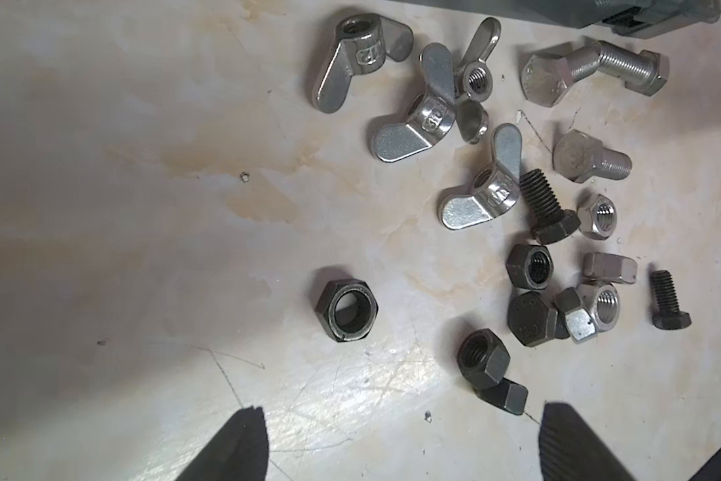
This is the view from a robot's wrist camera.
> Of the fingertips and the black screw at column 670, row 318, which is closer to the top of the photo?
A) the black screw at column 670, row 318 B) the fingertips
A
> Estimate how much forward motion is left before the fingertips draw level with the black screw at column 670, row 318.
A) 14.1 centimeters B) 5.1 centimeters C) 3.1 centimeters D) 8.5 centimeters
A
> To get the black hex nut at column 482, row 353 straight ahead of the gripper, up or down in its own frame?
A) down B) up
A
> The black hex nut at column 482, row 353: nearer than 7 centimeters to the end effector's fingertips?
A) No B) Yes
A
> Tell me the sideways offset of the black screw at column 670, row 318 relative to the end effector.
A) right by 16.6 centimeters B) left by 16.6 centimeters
A
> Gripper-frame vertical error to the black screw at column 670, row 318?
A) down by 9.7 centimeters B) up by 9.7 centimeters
A
